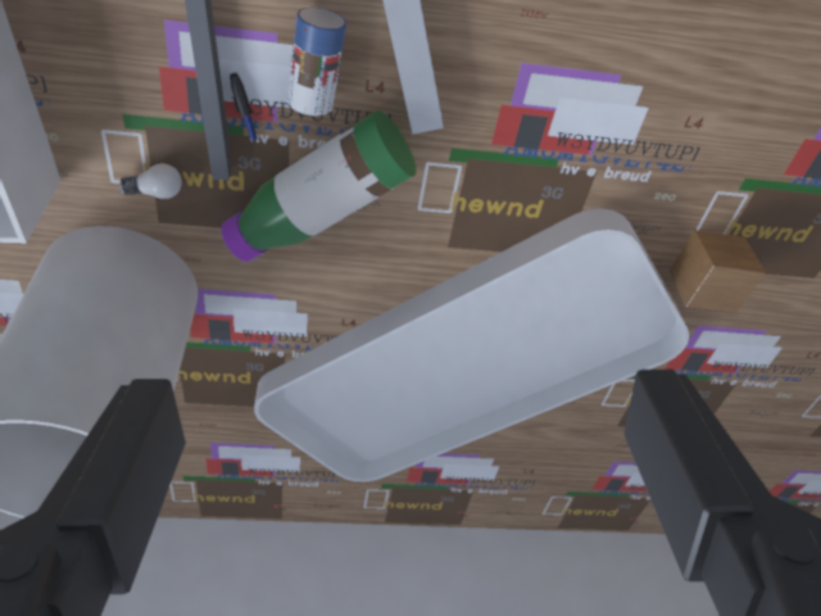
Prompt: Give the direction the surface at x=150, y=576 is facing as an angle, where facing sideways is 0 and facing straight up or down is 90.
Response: 0 degrees

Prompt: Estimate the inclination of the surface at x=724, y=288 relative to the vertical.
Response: 90 degrees

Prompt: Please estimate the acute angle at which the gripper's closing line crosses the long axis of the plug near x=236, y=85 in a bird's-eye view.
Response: 83 degrees

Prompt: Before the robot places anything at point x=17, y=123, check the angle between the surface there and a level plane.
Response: 90 degrees

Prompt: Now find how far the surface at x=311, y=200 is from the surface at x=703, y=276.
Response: 27 cm

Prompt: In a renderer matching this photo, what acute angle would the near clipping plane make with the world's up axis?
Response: 45 degrees

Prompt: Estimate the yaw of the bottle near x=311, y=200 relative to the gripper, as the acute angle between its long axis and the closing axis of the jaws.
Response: 34 degrees

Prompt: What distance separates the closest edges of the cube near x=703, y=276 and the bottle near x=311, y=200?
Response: 21 cm

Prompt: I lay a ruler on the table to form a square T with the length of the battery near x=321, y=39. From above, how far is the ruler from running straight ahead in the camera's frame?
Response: 77 degrees

